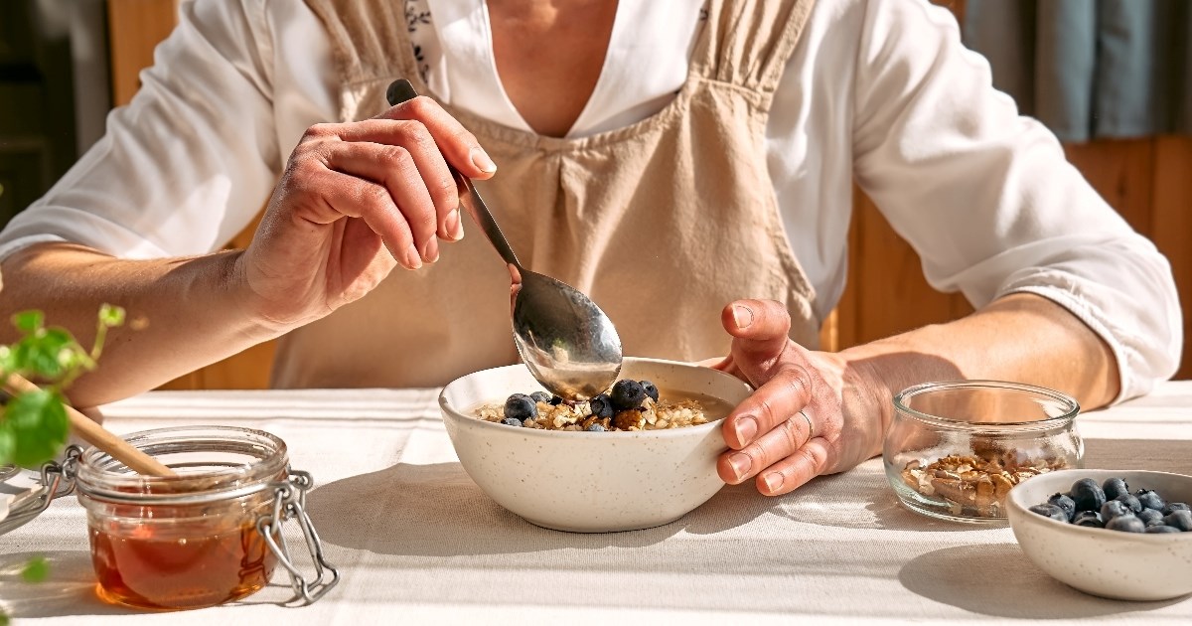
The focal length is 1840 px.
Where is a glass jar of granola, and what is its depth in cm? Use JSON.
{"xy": [975, 445], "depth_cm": 90.3}
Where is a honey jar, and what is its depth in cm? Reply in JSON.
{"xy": [196, 519], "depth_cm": 78.4}
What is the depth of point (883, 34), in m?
1.262
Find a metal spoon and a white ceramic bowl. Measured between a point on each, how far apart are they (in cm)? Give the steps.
Metal spoon: pixel (544, 310), depth ≈ 96.9 cm
White ceramic bowl: pixel (591, 458), depth ≈ 85.0 cm
Gap in the image plane ≈ 7.3 cm
Depth gap = 96.9 - 85.0 = 11.9 cm
Total distance = sqrt(gap in the image plane^2 + depth gap^2) = sqrt(7.3^2 + 11.9^2) = 14.0 cm
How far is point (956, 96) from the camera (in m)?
1.257
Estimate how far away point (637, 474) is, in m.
0.856
